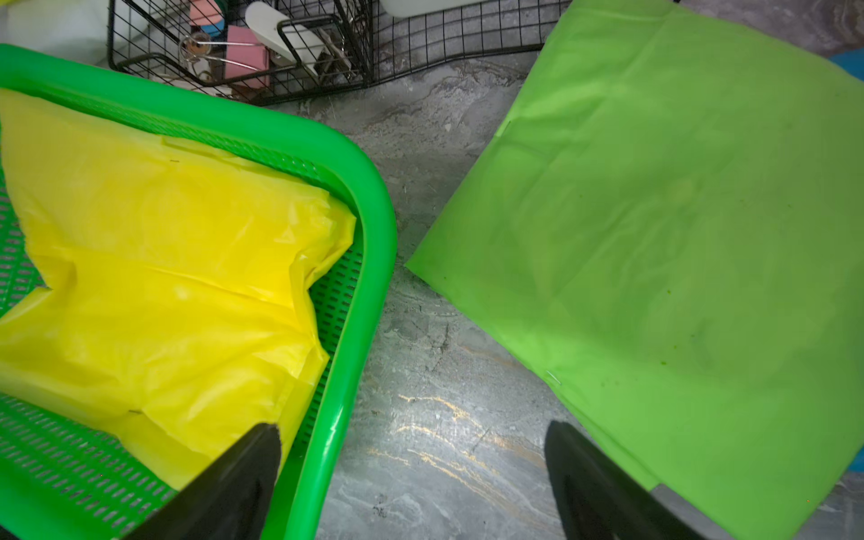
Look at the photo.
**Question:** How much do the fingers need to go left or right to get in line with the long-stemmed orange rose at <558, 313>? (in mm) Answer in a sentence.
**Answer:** I don't see a long-stemmed orange rose.

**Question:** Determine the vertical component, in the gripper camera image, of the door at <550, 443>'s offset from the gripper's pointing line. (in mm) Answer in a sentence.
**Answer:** I can't spot any door.

